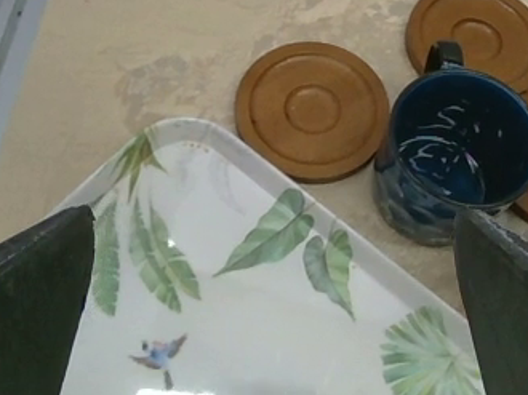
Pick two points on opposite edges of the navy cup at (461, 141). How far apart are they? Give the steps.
Actual span ≈ 11.1 cm
Edges: (394, 226), (506, 87)
Apparent span = sqrt((506 - 394)^2 + (226 - 87)^2) = 179 px
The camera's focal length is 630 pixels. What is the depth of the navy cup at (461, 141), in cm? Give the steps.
Distance = focal length * actual span / apparent span = 630 * 11.1 / 179 = 39.1 cm
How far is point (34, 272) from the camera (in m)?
0.11
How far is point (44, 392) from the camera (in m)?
0.12
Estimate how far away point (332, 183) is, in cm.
42.4
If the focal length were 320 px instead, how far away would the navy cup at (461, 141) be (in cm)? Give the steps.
Distance = focal length * actual span / apparent span = 320 * 11.1 / 179 = 19.8 cm
